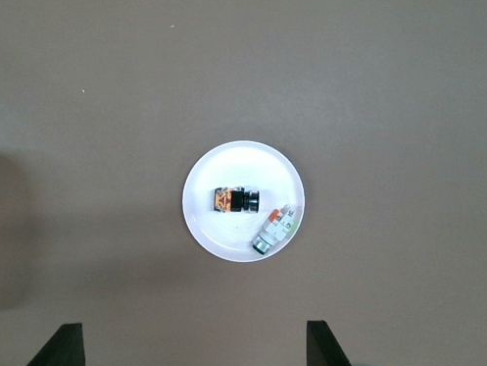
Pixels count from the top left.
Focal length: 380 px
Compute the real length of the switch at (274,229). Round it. around 0.09 meters
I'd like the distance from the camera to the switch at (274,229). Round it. I'd say 0.56 meters.
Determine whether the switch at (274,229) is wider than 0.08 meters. No
